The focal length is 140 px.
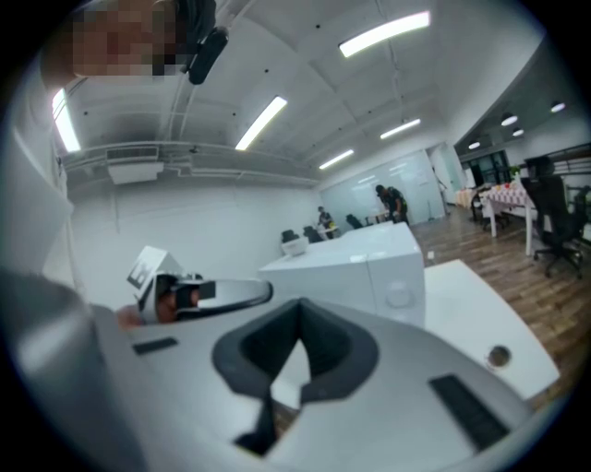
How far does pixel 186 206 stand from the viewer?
2404mm

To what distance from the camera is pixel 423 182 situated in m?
3.434

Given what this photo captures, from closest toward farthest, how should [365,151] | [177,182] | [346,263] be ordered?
[346,263]
[177,182]
[365,151]

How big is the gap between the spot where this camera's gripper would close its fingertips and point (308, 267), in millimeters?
226

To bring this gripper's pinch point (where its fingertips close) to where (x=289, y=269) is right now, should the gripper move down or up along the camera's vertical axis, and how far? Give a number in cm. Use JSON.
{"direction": "down", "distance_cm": 5.1}

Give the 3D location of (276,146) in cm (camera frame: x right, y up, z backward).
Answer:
(-69.5, 264.5, -386.4)

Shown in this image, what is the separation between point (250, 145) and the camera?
11.437ft

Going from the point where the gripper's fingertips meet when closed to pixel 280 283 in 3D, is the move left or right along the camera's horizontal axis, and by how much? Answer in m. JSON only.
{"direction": "left", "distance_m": 0.051}

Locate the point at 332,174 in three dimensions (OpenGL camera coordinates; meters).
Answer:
(1.409, 2.377, -5.464)

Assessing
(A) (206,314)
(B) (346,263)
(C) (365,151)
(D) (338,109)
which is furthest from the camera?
(C) (365,151)

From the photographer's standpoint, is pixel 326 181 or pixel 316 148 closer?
pixel 316 148

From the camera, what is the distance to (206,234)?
2600mm

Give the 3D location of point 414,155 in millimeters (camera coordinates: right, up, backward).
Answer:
(3755, 2495, -3414)

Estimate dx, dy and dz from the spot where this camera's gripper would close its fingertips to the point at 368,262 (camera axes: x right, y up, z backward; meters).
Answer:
(0.134, -0.003, -0.127)

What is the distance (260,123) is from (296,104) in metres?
1.501

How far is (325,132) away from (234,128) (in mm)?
2785

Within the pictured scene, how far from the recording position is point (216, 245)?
8.861 ft

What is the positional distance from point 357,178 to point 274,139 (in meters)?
3.285

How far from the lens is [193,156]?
96.03 inches

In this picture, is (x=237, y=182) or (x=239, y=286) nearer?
(x=239, y=286)

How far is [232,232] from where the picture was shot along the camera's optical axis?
3.027 m

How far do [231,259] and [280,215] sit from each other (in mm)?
2010

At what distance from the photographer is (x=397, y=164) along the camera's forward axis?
3.839m

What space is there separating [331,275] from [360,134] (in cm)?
564.0

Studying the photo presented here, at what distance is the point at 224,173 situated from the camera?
2820mm

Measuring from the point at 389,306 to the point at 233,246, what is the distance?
322.4 centimetres

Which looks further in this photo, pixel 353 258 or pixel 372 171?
pixel 372 171
